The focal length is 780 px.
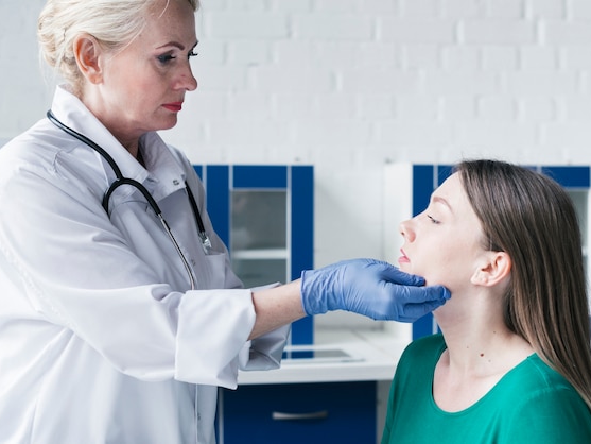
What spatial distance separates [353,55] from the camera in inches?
118

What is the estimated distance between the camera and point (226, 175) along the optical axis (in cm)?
260

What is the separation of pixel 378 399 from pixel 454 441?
1.33 m

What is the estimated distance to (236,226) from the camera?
274cm

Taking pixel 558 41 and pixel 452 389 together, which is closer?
pixel 452 389

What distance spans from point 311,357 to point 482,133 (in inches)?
47.8

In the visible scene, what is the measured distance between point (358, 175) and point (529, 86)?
790mm

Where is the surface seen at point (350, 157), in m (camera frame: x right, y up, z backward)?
(0.22, 0.25, -3.03)

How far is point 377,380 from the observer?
2422 millimetres

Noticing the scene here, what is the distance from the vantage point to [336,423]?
2.38 m

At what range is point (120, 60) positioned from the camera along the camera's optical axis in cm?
141

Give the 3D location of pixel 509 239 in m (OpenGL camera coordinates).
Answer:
(0.38, -0.03, -1.36)

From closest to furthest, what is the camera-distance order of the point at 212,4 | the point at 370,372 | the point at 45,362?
the point at 45,362 → the point at 370,372 → the point at 212,4

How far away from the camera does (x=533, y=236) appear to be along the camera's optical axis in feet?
4.45

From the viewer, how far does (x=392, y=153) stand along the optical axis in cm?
306

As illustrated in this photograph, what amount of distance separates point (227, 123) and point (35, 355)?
174 centimetres

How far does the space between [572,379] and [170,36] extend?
92 cm

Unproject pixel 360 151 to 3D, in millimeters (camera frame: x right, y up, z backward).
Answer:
(253, 276, -3039)

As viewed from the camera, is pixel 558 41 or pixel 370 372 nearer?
pixel 370 372

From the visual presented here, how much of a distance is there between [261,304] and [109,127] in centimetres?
49

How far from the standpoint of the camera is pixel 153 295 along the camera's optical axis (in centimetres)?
122

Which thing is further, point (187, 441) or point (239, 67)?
point (239, 67)

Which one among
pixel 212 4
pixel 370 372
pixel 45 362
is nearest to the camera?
pixel 45 362
